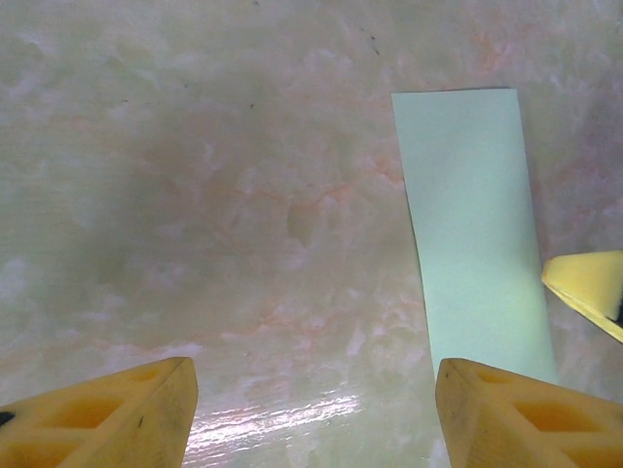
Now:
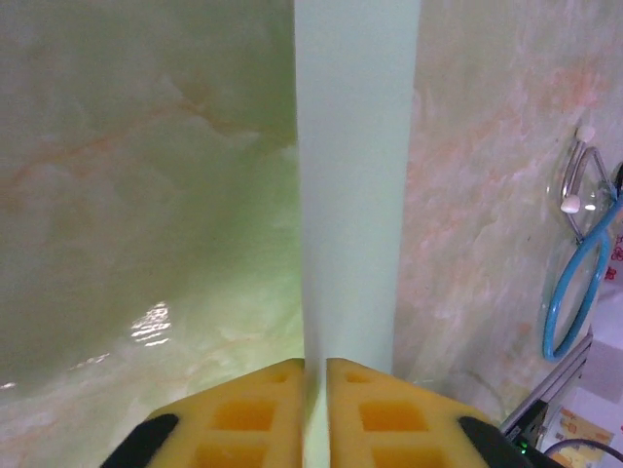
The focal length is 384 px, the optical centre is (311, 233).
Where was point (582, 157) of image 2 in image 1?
out of view
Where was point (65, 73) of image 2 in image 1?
[334, 158]
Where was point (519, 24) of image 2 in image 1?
[571, 105]
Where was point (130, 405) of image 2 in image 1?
[355, 329]
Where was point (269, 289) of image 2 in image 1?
[423, 273]
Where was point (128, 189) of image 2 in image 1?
[355, 208]
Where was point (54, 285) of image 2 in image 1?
[327, 251]
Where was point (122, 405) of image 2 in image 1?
[352, 327]
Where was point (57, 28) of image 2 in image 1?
[332, 142]
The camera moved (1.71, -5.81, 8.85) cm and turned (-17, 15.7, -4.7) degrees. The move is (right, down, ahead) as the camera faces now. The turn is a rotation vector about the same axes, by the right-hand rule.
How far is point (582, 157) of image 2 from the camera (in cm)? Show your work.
Match in image 1: out of view, so can't triangulate
Depth by eye ≈ 29.1 cm
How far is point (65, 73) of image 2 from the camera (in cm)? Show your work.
Match in image 1: (334, 158)
Lens distortion: small
Without the rotation = (334, 158) rotated by (17, -15.7, 4.7) degrees = (235, 23)
Parallax in x = 235 - 65 = 170 px
Pixels from centre = 235 - 311 = -76 px
Depth = (focal length × move right - pixels from centre × move ahead) / parallax = (384 × 1.71 - (-76) × 8.85) / 170 = (656.64 - (-672.6)) / 170 = 1329.24 / 170 = 7.8 cm
